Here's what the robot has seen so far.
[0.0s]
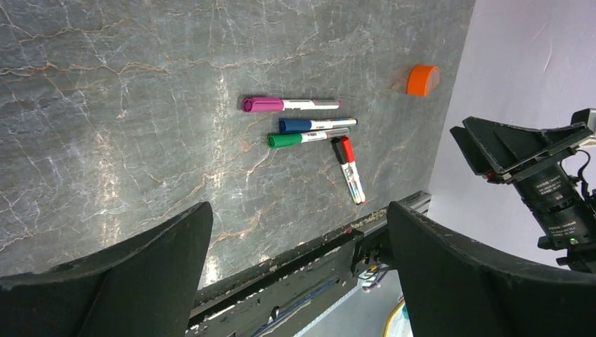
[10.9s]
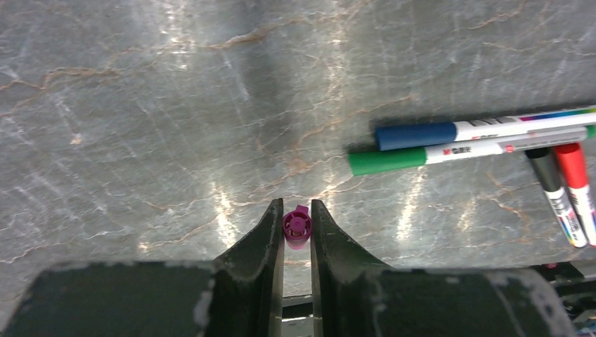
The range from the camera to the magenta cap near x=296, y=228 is 5.0 in.
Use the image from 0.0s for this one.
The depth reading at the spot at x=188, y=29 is 8.2 in.
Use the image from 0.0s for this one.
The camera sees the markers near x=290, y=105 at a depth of 11.7 in.
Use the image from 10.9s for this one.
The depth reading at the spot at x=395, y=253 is 9.1 in.
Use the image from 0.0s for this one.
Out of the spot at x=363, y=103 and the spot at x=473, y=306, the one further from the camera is the spot at x=363, y=103.
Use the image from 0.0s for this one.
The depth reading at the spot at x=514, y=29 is 26.0 in.
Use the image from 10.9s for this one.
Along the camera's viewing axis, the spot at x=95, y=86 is 4.9 in out.
